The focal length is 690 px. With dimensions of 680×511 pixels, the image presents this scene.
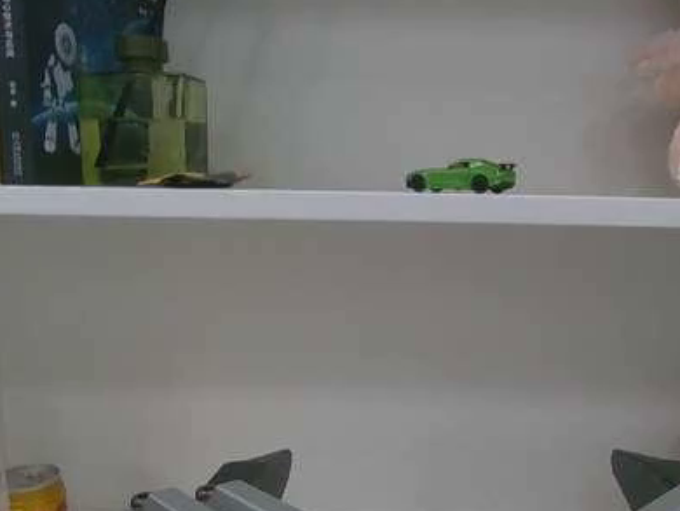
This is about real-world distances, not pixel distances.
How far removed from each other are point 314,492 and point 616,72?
0.52 metres

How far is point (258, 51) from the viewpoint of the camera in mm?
685

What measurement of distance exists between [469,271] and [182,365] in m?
0.31

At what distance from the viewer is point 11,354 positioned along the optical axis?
749mm

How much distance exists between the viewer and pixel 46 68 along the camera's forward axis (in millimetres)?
540

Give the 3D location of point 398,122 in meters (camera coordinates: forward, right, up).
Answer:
(0.675, 0.058, 0.127)

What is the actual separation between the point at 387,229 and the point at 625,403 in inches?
11.94

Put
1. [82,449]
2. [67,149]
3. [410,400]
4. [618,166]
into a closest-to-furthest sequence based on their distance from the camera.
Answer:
[67,149]
[618,166]
[410,400]
[82,449]

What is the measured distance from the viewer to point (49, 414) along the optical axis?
2.464 feet

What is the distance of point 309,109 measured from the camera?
0.68 meters

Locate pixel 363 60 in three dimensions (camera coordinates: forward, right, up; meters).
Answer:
(0.673, 0.024, 0.185)

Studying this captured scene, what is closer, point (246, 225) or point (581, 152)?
point (581, 152)

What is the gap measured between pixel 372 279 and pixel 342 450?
0.18 metres

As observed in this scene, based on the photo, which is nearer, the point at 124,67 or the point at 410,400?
the point at 124,67

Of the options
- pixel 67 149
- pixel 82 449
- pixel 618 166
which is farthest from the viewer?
pixel 82 449

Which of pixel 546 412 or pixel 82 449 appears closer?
pixel 546 412

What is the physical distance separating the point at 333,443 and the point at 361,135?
317mm

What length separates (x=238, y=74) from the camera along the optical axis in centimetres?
69.0

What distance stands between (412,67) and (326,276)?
219 millimetres

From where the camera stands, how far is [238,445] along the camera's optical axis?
0.73 metres

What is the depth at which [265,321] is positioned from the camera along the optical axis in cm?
71.2

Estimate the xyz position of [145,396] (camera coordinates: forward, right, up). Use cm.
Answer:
(73.7, -20.1, -14.9)

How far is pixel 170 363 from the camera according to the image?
0.73 meters
